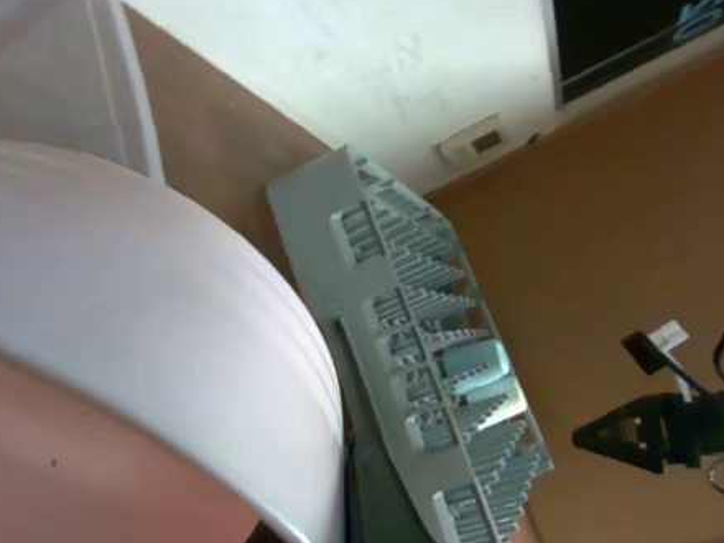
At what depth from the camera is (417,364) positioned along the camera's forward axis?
497 mm

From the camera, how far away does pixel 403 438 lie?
1.640ft

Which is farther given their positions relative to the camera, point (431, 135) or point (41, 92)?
point (431, 135)

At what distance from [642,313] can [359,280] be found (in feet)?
2.44

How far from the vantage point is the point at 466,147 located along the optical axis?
1.07 metres

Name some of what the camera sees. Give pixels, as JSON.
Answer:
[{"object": "bowl", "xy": [66, 298]}]

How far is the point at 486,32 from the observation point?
751mm

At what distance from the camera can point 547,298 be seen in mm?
1101

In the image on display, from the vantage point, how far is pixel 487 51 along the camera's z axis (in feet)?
2.62

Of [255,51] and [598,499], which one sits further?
[598,499]

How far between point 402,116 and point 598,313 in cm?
55.4

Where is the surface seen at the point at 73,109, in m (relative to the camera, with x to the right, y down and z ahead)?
(-0.146, -0.082, 0.263)

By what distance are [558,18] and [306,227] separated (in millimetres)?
521

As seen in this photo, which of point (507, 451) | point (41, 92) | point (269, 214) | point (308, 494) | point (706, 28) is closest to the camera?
point (308, 494)

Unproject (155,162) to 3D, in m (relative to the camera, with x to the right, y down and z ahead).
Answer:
(-0.096, -0.051, 0.242)

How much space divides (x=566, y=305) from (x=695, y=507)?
428mm

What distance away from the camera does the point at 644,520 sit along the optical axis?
1.03m

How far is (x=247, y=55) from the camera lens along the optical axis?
0.62 m
